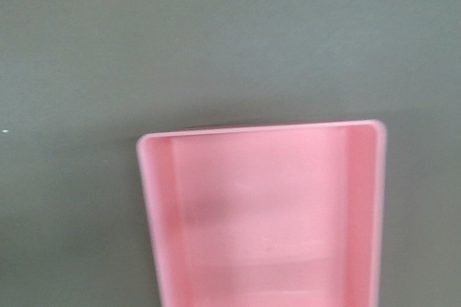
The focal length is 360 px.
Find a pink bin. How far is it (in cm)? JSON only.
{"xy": [263, 213], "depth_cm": 47.5}
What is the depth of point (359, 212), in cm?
42.3
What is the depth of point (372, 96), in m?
0.428
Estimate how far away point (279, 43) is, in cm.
40.7
